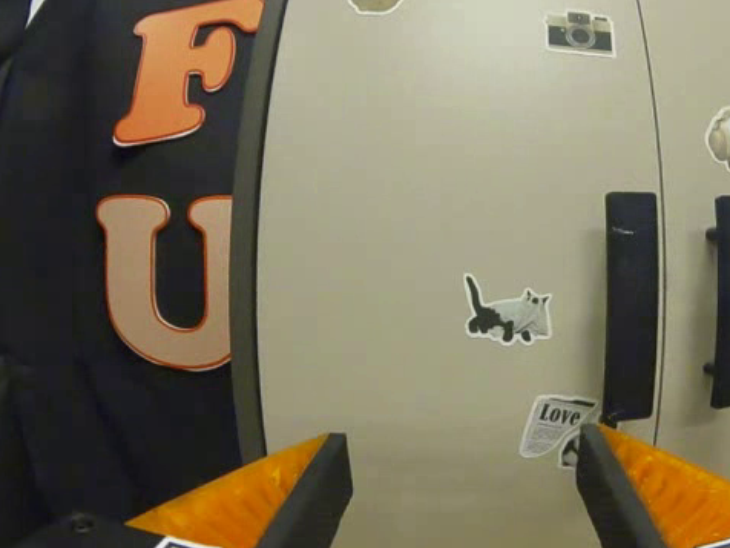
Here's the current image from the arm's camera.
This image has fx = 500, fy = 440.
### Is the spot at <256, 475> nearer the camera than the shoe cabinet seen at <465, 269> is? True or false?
True

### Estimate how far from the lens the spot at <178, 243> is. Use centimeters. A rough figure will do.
The depth is 77 centimeters.

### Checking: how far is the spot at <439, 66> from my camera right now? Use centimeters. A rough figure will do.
29 centimeters.

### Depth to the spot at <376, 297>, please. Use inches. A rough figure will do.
12 inches, roughly.

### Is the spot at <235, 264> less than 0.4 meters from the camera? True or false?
True

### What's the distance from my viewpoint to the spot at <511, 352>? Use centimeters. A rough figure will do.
The camera is 29 centimeters from the spot at <511, 352>.

